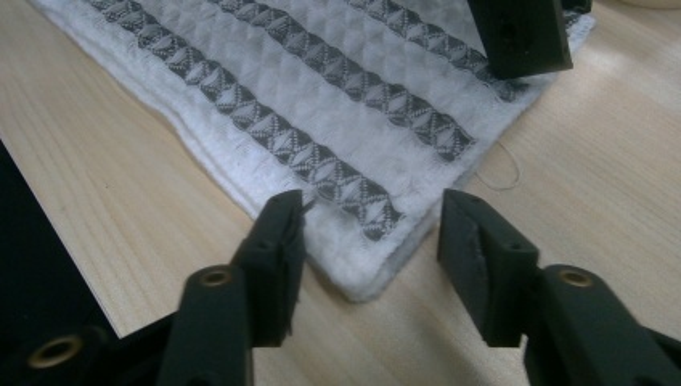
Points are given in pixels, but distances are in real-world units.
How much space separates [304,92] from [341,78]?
0.050 ft

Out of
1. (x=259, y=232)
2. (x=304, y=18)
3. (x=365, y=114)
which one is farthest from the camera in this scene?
(x=304, y=18)

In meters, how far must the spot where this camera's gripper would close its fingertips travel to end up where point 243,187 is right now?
0.04

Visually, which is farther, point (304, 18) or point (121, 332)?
point (304, 18)

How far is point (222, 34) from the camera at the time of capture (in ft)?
0.49

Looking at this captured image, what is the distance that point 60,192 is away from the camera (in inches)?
4.86

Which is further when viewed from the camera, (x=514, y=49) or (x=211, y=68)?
(x=211, y=68)

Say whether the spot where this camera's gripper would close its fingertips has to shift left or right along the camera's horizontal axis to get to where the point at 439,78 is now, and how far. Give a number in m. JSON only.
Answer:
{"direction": "right", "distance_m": 0.028}

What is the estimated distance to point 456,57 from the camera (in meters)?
0.13

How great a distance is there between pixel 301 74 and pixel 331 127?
29 millimetres

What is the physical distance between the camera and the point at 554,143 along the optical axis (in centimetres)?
12.3

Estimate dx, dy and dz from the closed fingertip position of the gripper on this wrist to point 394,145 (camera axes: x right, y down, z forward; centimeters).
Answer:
(1.0, -2.3, 0.8)

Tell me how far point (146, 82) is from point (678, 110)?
202mm

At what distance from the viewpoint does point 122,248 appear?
4.51 inches

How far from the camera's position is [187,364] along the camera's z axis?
0.05m

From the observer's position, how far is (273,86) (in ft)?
0.45

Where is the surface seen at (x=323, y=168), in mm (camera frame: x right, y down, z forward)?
(-5, -8, 109)

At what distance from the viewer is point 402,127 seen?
123 mm

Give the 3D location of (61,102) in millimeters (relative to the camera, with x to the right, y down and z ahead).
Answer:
(-112, -37, 140)

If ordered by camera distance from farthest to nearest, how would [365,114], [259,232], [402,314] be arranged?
[365,114] > [402,314] > [259,232]

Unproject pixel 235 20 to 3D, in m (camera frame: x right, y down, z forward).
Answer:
(-0.045, -0.075, 0.151)

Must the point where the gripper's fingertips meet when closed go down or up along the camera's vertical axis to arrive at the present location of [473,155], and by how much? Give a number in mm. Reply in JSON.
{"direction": "up", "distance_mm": 19}

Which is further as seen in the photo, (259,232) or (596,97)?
(596,97)

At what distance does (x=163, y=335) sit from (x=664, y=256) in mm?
138

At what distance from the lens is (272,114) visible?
130 millimetres

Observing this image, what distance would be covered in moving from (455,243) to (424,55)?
83 millimetres

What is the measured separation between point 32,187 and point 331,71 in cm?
11.7
